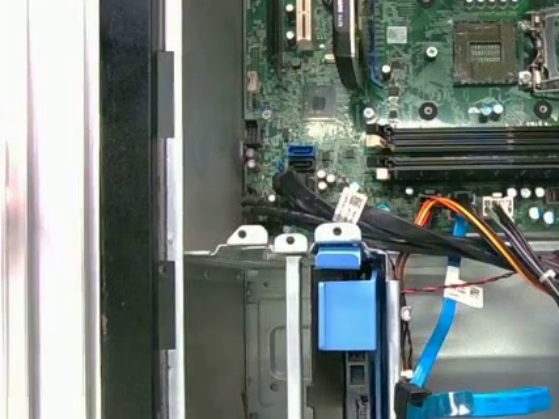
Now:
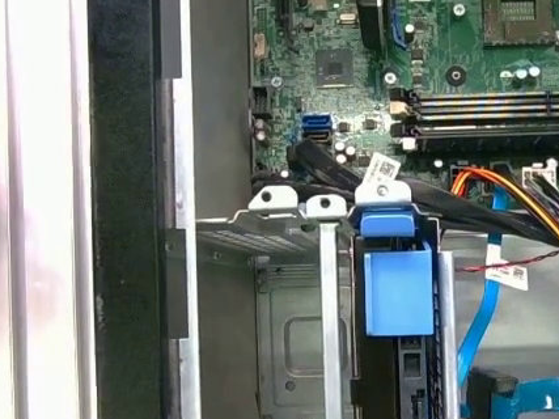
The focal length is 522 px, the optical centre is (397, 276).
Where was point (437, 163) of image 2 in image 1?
[408, 190]
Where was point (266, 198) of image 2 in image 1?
[242, 235]
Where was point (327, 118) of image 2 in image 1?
[311, 148]
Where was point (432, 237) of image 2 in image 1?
[381, 268]
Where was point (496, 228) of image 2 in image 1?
[455, 253]
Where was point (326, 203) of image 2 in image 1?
[291, 240]
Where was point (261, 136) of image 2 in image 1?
[251, 164]
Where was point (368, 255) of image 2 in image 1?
[322, 284]
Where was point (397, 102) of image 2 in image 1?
[373, 136]
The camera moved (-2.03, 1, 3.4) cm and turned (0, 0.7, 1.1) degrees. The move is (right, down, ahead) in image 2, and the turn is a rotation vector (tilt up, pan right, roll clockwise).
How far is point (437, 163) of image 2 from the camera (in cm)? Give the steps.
In image 1: (408, 190)
Lens distortion: small
With the camera's turn undone = (408, 190) rotated by (0, -0.7, -1.1) degrees = (400, 190)
Parallax in x = 400 − 437 = -37 px
Pixels from centre = 400 − 397 = 3 px
Depth = (focal length × move right − pixels from centre × move ahead) / parallax = (522 × (-2.03) − 3 × 3.4) / (-37) = (-1059.66 − 10.2) / (-37) = -1069.86 / (-37) = 28.9 cm
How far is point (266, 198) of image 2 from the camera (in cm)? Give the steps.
In image 1: (242, 235)
Lens distortion: small
With the camera's turn undone = (242, 235) rotated by (0, -0.7, -1.1) degrees = (234, 238)
Parallax in y = 238 − 198 = 40 px
Pixels from centre = 238 − 276 = -38 px
Depth = (focal length × move down − pixels from centre × move ahead) / parallax = (522 × 1 − (-38) × 3.4) / 40 = (522 − (-129.2)) / 40 = 651.2 / 40 = 16.3 cm
